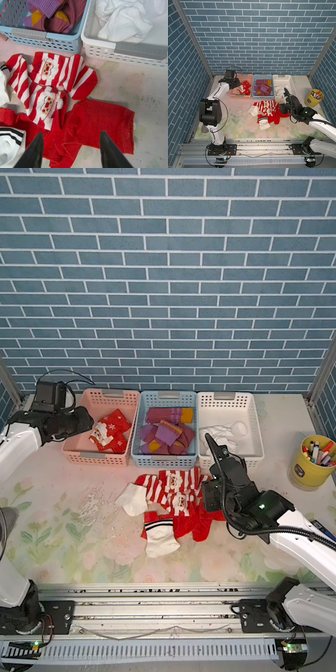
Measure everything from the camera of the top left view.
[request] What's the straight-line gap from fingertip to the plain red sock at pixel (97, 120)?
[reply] 150 millimeters.
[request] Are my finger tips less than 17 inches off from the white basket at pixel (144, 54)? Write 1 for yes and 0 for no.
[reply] 1
